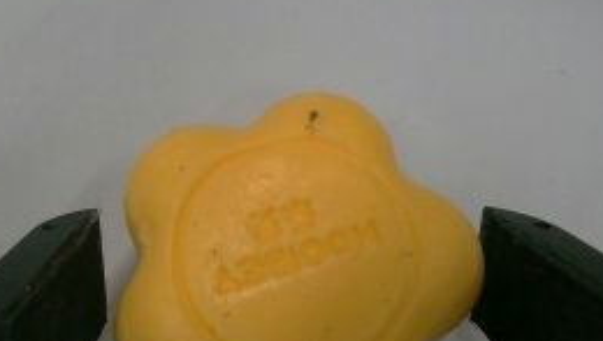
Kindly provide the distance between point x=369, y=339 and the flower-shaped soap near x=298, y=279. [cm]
1.4 cm

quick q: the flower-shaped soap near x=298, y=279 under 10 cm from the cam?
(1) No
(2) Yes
(2)

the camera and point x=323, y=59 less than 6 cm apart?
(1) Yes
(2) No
(2)

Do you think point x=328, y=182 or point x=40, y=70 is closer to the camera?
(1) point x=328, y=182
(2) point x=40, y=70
(1)

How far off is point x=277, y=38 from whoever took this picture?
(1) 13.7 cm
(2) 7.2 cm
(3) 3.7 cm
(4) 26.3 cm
(1)

